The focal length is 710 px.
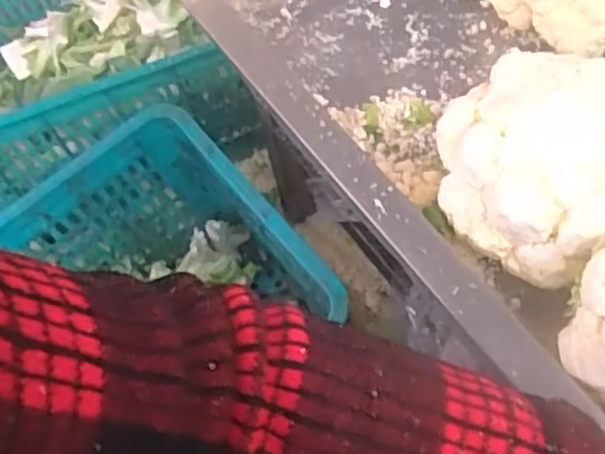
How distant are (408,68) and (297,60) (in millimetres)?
111

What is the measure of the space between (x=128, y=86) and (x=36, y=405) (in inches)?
27.45

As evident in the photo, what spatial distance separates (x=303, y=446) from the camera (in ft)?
1.075

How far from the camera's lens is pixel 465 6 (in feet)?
2.343

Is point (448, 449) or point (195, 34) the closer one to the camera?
point (448, 449)

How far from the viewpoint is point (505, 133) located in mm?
482

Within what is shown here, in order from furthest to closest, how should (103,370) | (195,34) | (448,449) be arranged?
(195,34)
(448,449)
(103,370)

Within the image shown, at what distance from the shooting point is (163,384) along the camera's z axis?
0.963 feet

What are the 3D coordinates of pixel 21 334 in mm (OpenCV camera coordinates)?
(-87, 32, 247)

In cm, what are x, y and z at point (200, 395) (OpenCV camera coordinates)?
(-3.9, 6.6, 30.5)

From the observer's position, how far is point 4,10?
1101mm

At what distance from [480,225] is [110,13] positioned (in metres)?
0.708

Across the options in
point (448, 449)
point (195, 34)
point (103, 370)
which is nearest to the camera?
point (103, 370)

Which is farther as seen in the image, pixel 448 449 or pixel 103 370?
pixel 448 449

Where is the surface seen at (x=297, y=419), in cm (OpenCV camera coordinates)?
(0.0, 8.3, 32.9)

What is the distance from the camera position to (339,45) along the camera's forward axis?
0.706 m

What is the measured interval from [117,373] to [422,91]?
1.519ft

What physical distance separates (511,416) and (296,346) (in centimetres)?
11.2

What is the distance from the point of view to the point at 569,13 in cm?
60.0

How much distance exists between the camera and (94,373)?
266 millimetres

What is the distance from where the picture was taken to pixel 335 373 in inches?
13.51

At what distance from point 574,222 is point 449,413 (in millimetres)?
187
